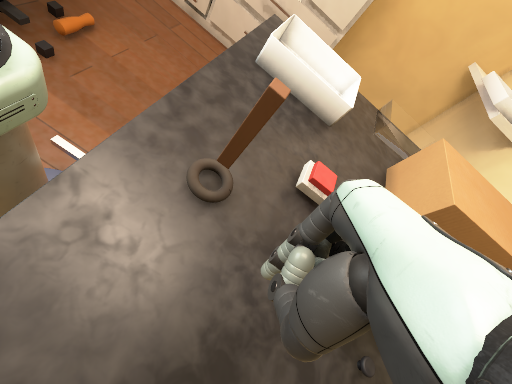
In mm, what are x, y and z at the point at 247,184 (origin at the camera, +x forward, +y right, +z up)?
(505, -18, 15)

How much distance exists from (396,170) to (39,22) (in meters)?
1.826

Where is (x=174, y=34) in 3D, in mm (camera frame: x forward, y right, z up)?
(1738, -579, 1118)

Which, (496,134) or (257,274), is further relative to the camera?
(496,134)

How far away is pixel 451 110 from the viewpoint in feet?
6.165

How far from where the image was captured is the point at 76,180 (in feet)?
1.156

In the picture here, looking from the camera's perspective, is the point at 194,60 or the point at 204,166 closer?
the point at 204,166

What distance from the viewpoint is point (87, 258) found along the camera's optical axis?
320mm

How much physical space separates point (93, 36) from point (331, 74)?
1.387 metres

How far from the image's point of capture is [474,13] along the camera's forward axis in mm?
1512

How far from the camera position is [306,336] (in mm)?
102

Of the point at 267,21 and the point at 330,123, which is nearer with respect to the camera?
the point at 330,123

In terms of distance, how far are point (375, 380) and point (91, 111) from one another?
1.473 metres

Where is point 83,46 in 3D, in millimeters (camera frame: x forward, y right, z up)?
(1333, -939, 792)

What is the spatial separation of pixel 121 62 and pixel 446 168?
1637mm

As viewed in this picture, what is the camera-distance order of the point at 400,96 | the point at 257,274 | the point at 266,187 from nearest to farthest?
the point at 257,274, the point at 266,187, the point at 400,96

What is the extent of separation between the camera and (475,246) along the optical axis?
591 mm

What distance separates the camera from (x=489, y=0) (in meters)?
1.453

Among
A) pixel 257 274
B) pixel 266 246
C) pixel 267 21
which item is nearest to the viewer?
pixel 257 274

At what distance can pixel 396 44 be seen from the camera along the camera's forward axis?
176.4cm

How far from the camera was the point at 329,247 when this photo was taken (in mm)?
173

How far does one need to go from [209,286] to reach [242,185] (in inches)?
7.99

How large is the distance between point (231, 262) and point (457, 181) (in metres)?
0.585
